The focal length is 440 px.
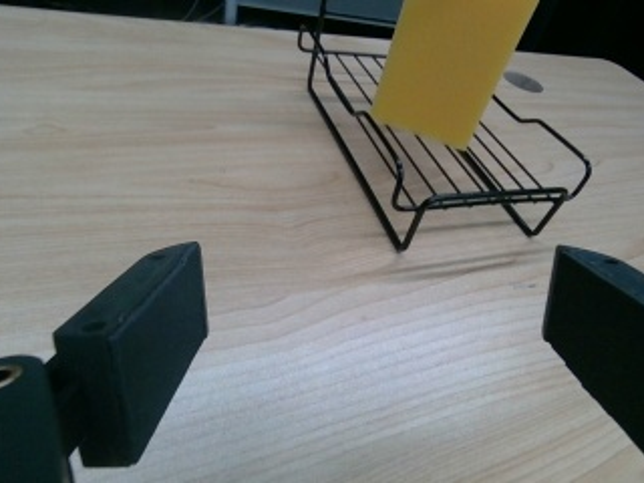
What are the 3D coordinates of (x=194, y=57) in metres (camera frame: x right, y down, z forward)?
(-0.109, -0.157, 0.372)

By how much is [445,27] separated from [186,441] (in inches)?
9.62

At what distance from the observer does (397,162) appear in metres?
0.290

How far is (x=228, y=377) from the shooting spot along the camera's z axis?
7.42 inches

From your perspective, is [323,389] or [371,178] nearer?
[323,389]

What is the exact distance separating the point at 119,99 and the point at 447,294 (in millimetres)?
258

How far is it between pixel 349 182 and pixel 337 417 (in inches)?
6.45

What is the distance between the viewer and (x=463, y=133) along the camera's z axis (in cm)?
28.0

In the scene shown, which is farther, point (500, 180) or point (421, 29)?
point (500, 180)

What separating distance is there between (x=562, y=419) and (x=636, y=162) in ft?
1.089

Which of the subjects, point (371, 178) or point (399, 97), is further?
point (371, 178)

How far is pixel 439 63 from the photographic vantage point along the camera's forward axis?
256 mm

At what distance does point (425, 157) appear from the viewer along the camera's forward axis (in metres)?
0.342

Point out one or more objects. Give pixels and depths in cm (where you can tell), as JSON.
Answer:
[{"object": "sponge", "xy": [451, 65], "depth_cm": 25.5}, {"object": "rack", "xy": [469, 190]}]

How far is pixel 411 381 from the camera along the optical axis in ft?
0.674

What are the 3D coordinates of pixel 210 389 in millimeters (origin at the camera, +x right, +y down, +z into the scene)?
(-47, 62, 184)

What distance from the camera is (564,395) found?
0.714ft

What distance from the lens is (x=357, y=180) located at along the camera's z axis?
0.998ft
